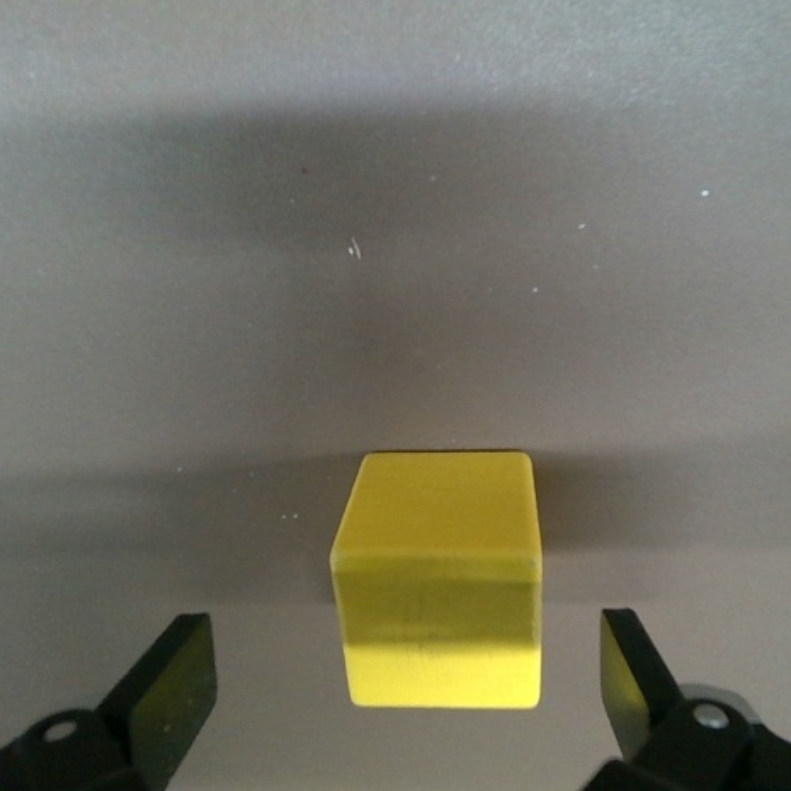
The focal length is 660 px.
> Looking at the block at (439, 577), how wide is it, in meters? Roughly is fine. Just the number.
0.05
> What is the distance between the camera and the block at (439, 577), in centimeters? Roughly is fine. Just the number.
15
